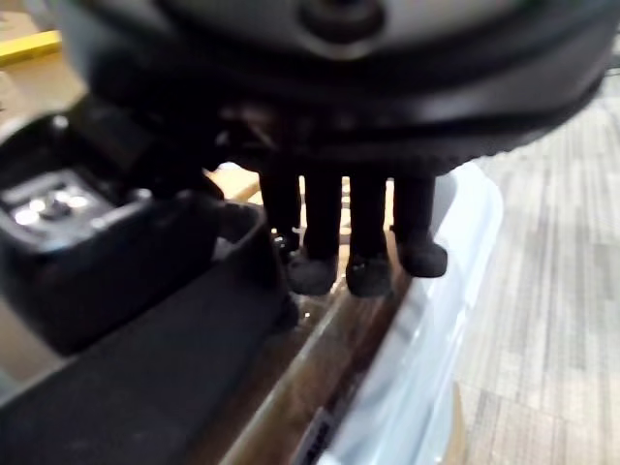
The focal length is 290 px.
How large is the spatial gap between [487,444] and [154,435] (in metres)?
0.603

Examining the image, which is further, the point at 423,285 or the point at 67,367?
the point at 423,285

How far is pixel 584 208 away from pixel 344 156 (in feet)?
3.216

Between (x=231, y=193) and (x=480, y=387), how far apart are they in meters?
0.578

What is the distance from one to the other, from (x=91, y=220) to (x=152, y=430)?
1.83 inches

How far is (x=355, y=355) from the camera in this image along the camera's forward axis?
4.41 inches

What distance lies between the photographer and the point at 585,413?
469 mm

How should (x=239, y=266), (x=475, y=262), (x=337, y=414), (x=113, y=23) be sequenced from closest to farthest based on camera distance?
(x=113, y=23)
(x=239, y=266)
(x=337, y=414)
(x=475, y=262)

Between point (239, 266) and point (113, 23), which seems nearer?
point (113, 23)

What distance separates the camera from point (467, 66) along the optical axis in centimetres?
4.5

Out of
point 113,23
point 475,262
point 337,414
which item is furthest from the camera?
point 475,262

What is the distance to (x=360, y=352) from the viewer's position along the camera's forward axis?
112 millimetres

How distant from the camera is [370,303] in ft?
0.402

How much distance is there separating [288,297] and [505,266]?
2.532 feet

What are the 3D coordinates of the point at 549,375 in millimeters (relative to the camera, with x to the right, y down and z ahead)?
(419, 246, 523)

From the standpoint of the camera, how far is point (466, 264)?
0.426ft

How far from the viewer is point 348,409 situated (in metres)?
0.098

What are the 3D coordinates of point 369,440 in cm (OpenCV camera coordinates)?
(1.7, 6.3, 9.2)

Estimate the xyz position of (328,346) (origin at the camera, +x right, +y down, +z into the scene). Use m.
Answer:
(0.005, 0.043, 0.117)

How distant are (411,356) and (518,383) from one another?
22.97 inches

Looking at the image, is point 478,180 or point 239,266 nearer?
point 239,266

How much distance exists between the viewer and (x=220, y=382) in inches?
2.89

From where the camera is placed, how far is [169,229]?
0.054 metres
